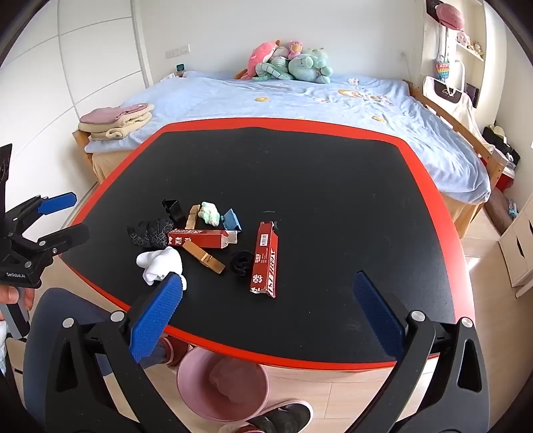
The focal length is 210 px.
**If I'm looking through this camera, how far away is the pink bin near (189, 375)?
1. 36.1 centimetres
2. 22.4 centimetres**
1

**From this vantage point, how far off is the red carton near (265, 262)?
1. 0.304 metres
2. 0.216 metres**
2

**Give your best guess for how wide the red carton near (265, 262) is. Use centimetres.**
2.5 centimetres

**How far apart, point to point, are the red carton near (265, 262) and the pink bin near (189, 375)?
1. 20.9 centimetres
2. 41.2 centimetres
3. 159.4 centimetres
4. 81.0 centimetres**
2

